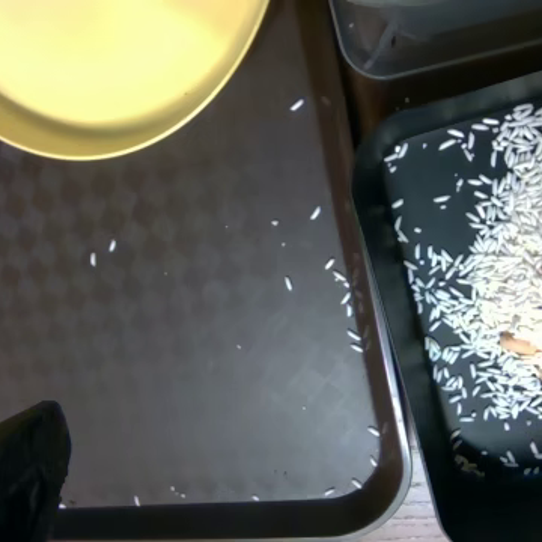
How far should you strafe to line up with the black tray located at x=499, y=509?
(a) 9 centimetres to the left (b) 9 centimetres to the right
b

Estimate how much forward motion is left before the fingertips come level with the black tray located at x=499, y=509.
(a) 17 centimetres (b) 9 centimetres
b

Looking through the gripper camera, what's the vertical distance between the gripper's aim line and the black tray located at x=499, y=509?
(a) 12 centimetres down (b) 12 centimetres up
a

